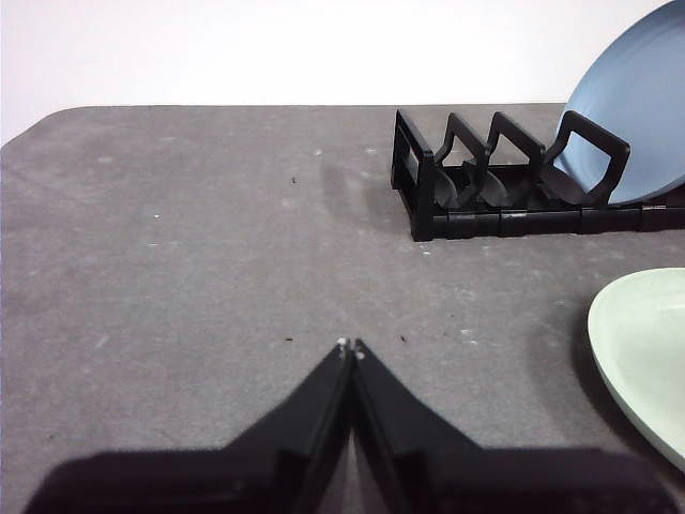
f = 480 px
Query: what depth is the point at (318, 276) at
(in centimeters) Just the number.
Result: 37
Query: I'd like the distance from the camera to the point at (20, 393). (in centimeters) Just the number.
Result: 27
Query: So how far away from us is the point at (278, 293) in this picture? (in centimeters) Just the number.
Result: 35
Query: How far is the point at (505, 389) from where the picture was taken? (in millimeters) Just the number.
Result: 280
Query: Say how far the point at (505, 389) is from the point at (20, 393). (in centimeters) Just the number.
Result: 27
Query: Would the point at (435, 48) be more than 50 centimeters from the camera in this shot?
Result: yes
